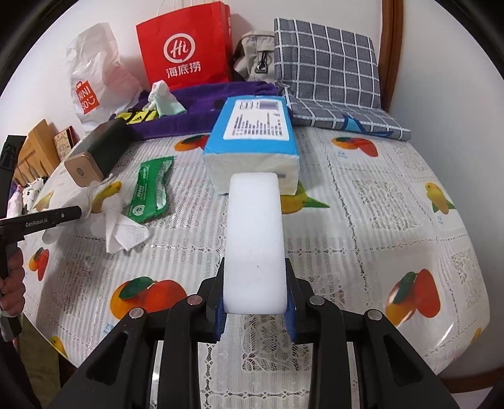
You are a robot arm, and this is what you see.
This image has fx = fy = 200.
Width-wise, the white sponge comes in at 2.8 centimetres.
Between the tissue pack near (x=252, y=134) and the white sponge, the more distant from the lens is the tissue pack.
